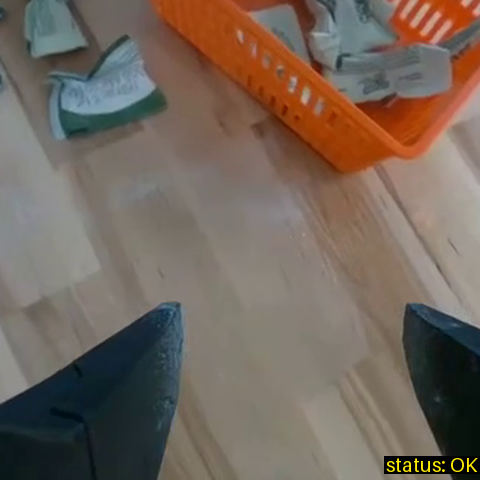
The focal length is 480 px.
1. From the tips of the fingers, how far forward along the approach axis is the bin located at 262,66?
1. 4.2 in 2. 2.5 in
1
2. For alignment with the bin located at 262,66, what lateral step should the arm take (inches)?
left: 0.3 in
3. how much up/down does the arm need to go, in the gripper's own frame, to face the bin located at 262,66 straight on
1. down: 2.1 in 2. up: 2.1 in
2
